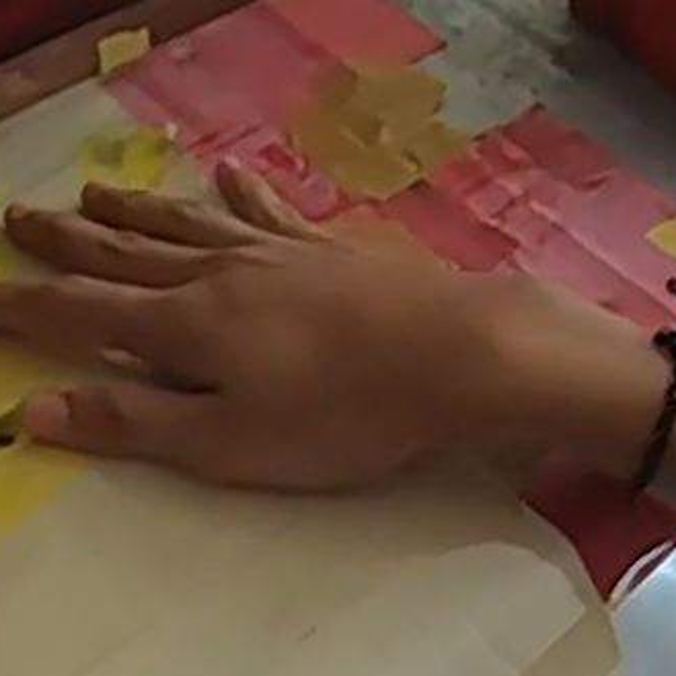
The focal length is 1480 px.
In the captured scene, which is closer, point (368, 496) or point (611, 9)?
point (368, 496)

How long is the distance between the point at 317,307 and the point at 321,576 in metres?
0.072

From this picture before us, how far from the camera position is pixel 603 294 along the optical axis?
468 millimetres

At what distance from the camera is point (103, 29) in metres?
0.513

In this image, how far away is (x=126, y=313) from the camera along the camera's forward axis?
42.7 cm

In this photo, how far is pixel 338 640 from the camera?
0.377 m

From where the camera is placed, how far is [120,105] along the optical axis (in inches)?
21.12

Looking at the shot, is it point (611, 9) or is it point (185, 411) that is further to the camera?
point (611, 9)

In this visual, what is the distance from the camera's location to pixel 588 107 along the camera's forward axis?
1.765ft

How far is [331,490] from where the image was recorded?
0.395 meters

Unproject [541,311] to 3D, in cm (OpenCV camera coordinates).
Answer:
(5.4, -0.7, 38.6)

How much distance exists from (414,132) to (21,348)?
16.6cm

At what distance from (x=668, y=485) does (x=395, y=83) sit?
213 millimetres

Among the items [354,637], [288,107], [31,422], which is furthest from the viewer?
[288,107]

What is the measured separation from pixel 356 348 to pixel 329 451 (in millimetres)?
28

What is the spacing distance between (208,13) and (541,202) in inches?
5.75

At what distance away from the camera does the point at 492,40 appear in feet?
1.870

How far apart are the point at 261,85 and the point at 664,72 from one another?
15.3cm

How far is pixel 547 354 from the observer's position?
37.6 centimetres

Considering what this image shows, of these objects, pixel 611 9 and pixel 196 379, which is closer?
pixel 196 379

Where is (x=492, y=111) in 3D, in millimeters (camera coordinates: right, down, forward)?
(56, -82, 536)

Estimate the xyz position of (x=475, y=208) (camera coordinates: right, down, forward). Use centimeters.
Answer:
(4.7, -4.4, 50.1)

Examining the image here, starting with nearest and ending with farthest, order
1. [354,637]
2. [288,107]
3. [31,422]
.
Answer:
[354,637] → [31,422] → [288,107]
